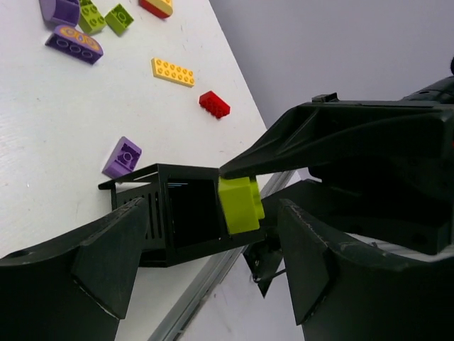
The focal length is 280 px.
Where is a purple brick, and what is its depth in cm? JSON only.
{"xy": [122, 163], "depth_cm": 39.3}
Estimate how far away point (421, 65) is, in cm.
61.0
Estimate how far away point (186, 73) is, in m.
0.55
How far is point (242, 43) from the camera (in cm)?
76.6
